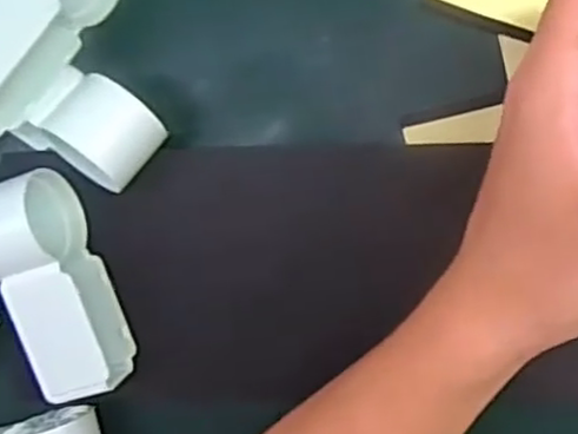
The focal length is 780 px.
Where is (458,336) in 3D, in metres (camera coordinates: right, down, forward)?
(0.055, 0.039, 0.250)

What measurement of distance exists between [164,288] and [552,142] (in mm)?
202

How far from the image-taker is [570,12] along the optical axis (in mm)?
233

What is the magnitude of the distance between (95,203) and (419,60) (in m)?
0.153

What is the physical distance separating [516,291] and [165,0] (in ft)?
0.668

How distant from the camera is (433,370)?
254mm

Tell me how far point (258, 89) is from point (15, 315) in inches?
5.37

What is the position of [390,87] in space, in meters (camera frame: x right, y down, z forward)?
(0.044, -0.055, 0.331)

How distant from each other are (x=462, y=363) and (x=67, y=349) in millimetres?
171

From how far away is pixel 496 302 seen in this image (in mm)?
243

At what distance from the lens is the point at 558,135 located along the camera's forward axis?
9.02 inches

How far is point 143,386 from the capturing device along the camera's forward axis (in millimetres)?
369

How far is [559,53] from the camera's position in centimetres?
23.1

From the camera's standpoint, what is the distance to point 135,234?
0.361 meters

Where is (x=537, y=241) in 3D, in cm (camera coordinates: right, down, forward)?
(7.6, 0.8, 23.2)

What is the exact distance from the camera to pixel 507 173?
24.0 centimetres

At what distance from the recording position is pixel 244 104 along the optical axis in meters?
0.347
